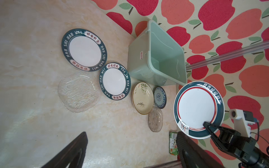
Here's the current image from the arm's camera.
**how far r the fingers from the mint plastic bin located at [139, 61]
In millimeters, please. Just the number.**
393

